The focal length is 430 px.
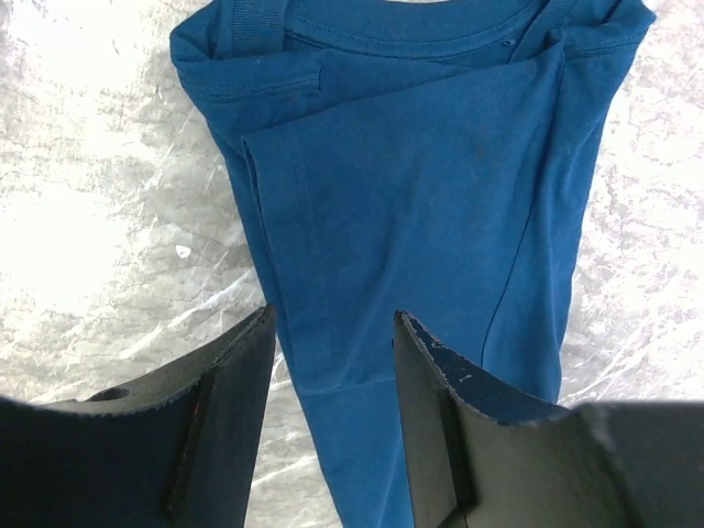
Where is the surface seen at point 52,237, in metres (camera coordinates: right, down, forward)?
(-0.135, -0.013, 0.193)

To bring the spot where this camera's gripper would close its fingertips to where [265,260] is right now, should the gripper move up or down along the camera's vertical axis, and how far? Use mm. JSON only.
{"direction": "up", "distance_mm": 21}

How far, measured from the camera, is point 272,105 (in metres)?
0.191

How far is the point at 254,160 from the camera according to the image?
0.193m

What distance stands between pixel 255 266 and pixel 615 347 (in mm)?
334

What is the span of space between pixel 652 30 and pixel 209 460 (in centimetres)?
34.2

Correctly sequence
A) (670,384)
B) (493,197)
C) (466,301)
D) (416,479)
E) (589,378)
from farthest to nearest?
(670,384) → (589,378) → (466,301) → (493,197) → (416,479)

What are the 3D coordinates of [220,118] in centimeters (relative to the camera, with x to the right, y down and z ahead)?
(-5.5, -6.2, 18.0)

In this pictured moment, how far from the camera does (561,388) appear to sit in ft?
1.233

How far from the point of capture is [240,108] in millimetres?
181

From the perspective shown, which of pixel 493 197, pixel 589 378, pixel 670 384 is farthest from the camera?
pixel 670 384

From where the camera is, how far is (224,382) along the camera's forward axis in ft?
0.300

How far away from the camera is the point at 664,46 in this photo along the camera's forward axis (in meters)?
0.277

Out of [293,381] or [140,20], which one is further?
[293,381]

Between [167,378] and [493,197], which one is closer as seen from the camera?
[167,378]

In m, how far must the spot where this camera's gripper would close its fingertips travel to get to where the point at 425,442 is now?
0.068

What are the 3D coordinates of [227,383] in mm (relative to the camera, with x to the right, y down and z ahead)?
(-27, 25, 93)

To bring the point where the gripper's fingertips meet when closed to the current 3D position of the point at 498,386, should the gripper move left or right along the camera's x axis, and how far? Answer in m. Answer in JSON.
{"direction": "right", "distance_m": 0.035}

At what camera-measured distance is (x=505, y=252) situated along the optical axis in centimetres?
27.9

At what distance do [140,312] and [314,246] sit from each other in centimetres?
9.5

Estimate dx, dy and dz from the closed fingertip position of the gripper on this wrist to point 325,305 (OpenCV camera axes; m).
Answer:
(-0.009, 0.004, 0.097)

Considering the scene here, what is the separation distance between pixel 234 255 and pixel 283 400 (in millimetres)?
103

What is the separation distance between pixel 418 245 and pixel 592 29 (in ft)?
0.485

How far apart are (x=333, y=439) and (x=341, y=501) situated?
0.065 m

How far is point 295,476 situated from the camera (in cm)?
30.0

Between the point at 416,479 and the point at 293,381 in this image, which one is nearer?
the point at 416,479

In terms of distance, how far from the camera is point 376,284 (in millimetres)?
255
